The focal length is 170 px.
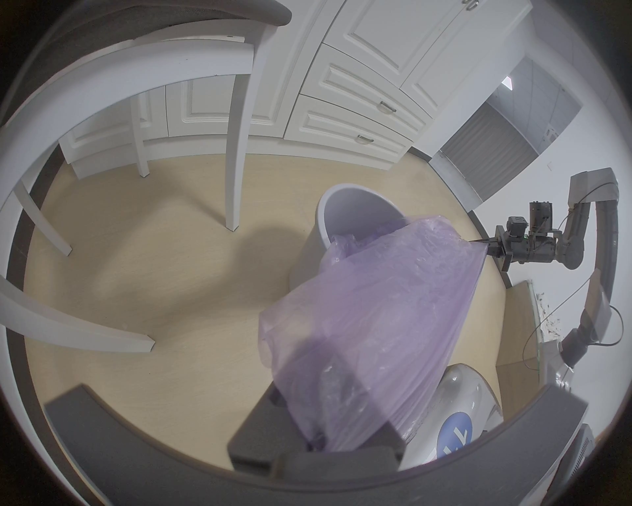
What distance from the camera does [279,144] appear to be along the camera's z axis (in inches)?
23.69

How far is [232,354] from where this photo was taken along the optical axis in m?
0.287

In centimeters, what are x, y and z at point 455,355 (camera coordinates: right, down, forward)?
(59.3, 43.5, 52.9)

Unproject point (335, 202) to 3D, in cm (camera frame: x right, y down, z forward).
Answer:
(3.4, -9.0, 29.0)

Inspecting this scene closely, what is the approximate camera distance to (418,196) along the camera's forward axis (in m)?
1.095

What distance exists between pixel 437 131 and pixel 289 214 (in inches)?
90.63

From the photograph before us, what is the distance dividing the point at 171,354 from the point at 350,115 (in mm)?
922

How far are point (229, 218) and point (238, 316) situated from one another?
22.2 centimetres

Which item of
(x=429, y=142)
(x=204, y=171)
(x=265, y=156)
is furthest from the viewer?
(x=429, y=142)

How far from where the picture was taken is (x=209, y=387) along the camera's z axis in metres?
0.239

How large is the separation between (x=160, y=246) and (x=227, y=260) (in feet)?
0.562

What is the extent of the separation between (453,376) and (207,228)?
1.990 ft

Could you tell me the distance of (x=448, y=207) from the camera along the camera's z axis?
1.392m

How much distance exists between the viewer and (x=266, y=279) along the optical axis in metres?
0.390

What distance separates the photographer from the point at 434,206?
3.855 ft

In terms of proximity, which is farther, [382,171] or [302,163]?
[382,171]

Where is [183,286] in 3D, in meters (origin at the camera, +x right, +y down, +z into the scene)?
(-0.280, 0.070, 0.303)

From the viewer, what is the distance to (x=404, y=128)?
2.342 feet

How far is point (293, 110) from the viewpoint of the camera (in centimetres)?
47.8

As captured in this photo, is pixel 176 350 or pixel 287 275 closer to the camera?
pixel 176 350

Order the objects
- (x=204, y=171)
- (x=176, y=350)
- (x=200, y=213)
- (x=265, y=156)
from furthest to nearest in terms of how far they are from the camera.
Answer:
(x=265, y=156)
(x=204, y=171)
(x=200, y=213)
(x=176, y=350)

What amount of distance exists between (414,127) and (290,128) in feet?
2.286

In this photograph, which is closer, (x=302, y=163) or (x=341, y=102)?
(x=341, y=102)
